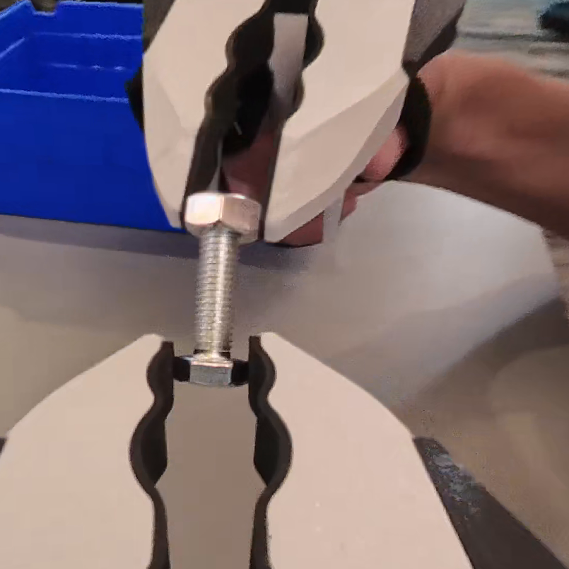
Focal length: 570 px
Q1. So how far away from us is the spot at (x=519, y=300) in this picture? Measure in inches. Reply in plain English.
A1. From the lens, the spot at (x=519, y=300) is about 16.3in away.

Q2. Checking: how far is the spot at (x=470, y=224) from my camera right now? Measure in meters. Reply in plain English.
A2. The spot at (x=470, y=224) lies at roughly 0.487m from the camera.

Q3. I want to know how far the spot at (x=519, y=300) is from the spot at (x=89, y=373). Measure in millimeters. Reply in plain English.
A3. The direct distance between the spot at (x=519, y=300) and the spot at (x=89, y=373) works out to 364mm.

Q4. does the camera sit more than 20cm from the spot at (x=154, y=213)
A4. Yes

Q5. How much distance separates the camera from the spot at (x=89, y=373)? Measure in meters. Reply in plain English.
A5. In this image, the depth of the spot at (x=89, y=373) is roughly 0.105m.

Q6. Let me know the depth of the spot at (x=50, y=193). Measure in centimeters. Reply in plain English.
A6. Along the camera's viewing axis, the spot at (x=50, y=193) is 43.4cm out.

